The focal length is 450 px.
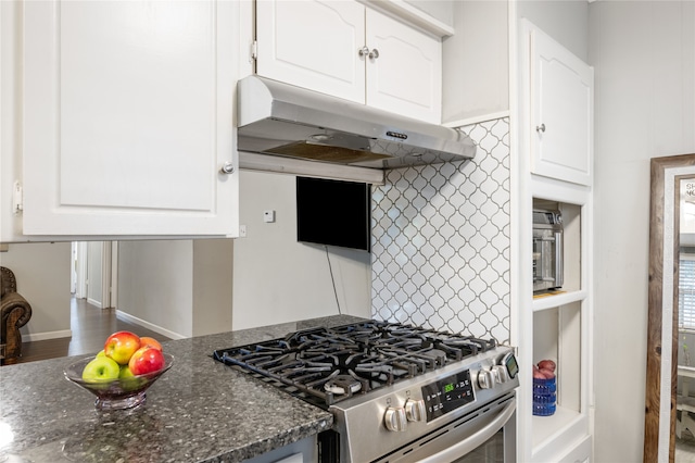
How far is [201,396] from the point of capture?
1096 mm

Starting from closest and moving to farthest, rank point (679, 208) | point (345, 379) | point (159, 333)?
1. point (345, 379)
2. point (679, 208)
3. point (159, 333)

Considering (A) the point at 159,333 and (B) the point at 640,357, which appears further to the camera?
(A) the point at 159,333

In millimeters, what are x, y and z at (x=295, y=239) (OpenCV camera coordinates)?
(-314, 50, 2713)

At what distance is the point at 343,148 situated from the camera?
1662 mm

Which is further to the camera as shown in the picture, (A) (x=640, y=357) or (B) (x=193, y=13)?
(A) (x=640, y=357)

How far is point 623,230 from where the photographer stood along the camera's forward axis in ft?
6.84

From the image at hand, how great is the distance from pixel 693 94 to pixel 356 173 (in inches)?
58.1

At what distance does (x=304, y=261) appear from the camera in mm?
2697

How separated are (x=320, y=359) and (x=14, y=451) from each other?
750mm

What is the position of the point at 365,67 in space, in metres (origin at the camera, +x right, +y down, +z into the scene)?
(0.06, -0.57, 1.56)

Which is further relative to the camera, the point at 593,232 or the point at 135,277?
the point at 135,277

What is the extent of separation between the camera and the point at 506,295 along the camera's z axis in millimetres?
1655

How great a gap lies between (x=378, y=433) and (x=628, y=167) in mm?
1778

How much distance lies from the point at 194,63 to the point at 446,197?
1.12 metres

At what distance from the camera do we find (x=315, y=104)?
1235 millimetres

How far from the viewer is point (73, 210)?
1.00m

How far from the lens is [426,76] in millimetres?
1809

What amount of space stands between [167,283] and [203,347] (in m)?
3.49

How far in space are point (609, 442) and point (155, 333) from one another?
4363 mm

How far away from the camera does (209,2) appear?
122cm

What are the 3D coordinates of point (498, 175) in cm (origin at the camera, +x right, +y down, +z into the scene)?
(58, -21, 169)

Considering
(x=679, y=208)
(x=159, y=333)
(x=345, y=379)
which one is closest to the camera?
(x=345, y=379)
